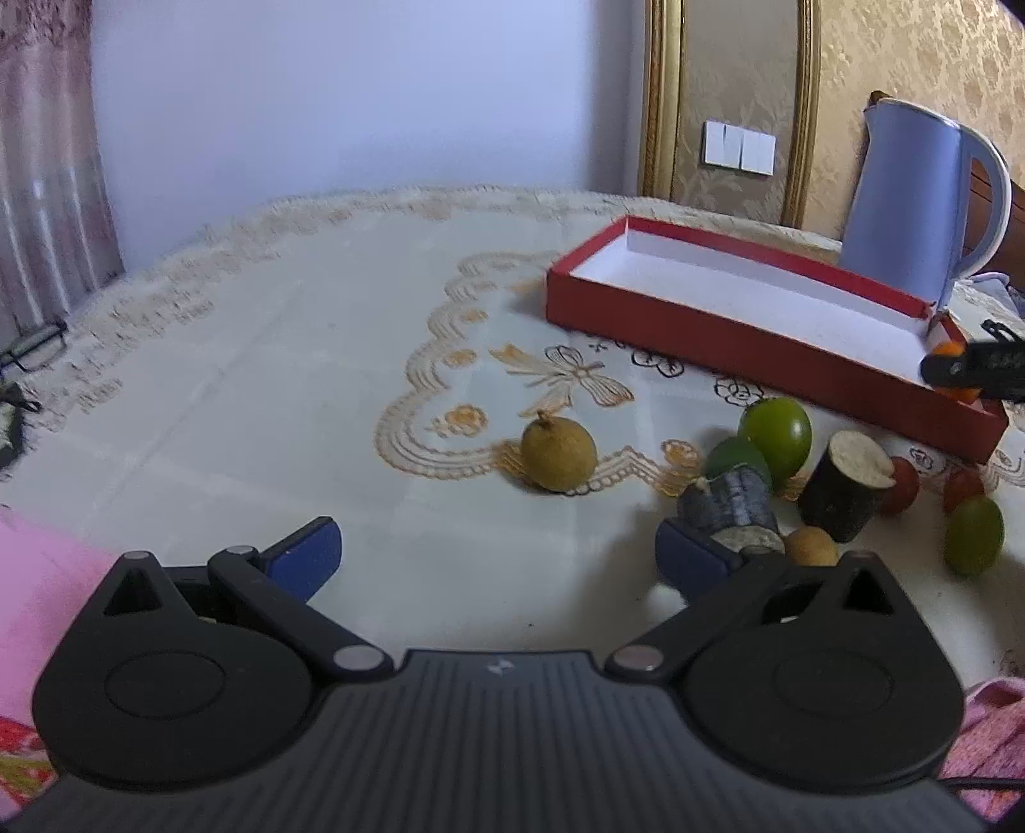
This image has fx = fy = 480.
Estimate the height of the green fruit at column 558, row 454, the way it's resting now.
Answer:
approx. 2.3 centimeters
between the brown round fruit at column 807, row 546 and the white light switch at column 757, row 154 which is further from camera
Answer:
the white light switch
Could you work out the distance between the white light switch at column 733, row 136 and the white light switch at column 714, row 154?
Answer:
approx. 6.1 centimeters
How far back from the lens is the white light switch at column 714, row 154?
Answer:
approx. 77.8 centimeters
